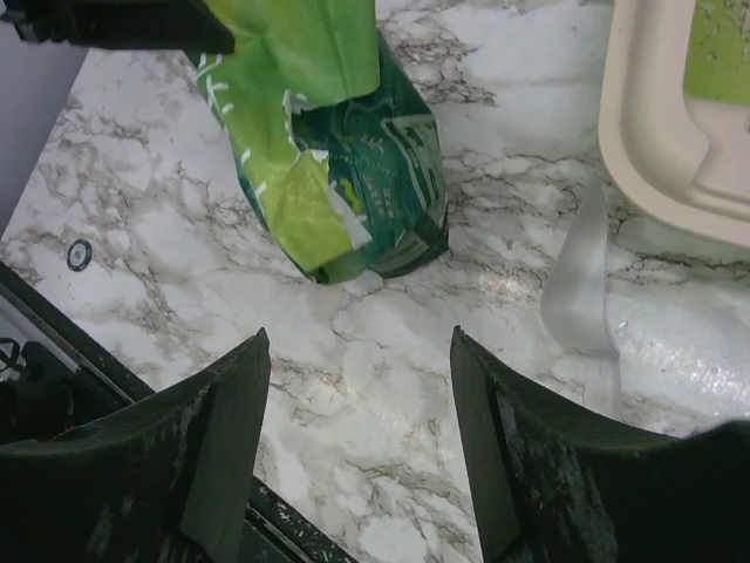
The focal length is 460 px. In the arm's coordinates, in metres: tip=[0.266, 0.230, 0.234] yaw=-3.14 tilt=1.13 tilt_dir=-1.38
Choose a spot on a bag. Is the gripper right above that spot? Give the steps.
Bag: at (352, 176)
Where the gripper would land: (480, 369)
Offset right in the picture ≈ -0.027 m
Offset up in the picture ≈ 0.087 m
Picture right, in the arm's axes = (cos(yaw), sin(yaw)) = (cos(-3.14), sin(-3.14)) = (-1.000, -0.002)
Picture up, in the arm's axes = (-sin(yaw), cos(yaw)) = (0.002, -1.000)
Move = offset right × picture right + offset up × picture up = -0.027 × (-1.000, -0.002) + 0.087 × (0.002, -1.000) = (0.027, -0.087) m
New position = tip + move = (0.266, 0.230) + (0.027, -0.087) = (0.293, 0.143) m
Length of the move = √(0.027² + (-0.087)²) = 0.091 m
Lined up (within 0.02 m)? 0.091 ≥ 0.02, so no
